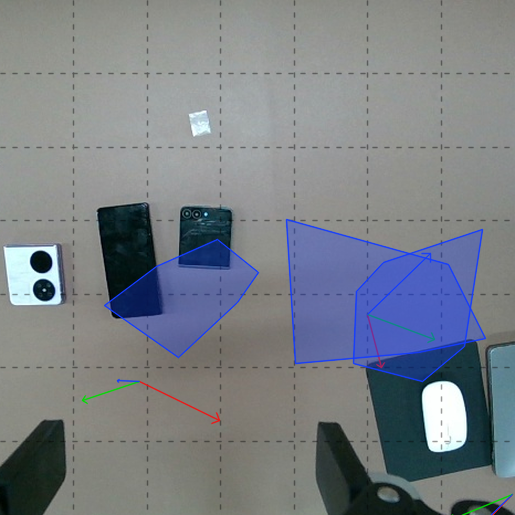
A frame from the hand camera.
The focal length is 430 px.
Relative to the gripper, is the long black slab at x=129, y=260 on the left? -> yes
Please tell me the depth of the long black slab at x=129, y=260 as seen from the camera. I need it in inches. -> around 23.3 in
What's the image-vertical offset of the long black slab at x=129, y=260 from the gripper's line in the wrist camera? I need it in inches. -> 1.5 in up
